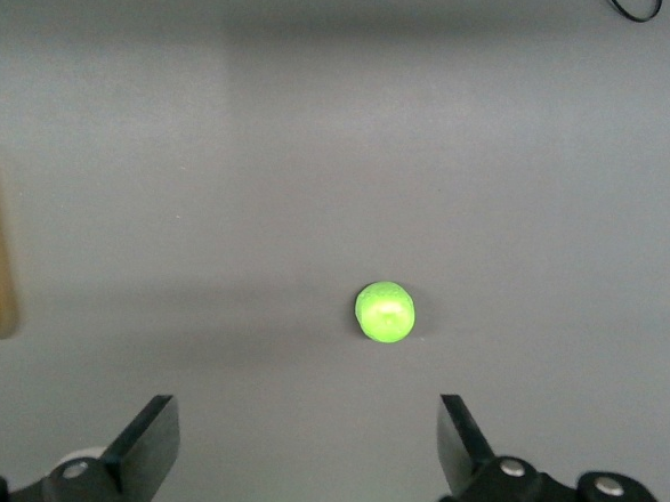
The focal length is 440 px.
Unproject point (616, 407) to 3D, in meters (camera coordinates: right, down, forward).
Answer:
(0.408, 0.227, 0.638)

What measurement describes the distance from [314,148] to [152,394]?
417 millimetres

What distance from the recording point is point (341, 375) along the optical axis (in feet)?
2.05

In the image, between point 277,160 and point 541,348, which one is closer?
point 277,160

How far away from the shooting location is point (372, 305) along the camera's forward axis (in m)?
0.54

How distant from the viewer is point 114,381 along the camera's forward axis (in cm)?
62.4

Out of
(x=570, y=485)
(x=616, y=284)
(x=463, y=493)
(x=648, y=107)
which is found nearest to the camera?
(x=463, y=493)

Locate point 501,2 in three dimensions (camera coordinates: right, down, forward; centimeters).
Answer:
(20.1, -30.0, 53.5)

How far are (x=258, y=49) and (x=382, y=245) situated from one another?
29.2 centimetres

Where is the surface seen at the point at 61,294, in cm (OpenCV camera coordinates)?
(-37.8, 6.1, 59.8)

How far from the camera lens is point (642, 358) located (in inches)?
24.55

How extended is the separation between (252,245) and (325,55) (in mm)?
258

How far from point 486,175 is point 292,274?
0.28 metres

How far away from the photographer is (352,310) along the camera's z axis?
0.61 metres

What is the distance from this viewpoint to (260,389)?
0.63 meters

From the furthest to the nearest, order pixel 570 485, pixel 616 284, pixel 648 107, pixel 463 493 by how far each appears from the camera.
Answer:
pixel 570 485 > pixel 616 284 > pixel 648 107 > pixel 463 493

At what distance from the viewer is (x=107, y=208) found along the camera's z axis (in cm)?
57.6

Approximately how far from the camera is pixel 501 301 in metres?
0.61

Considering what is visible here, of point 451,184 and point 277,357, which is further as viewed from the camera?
point 277,357

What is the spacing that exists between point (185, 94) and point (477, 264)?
438 millimetres

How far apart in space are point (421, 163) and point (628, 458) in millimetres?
537

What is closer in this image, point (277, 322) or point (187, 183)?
point (187, 183)

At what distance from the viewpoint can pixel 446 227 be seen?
586mm
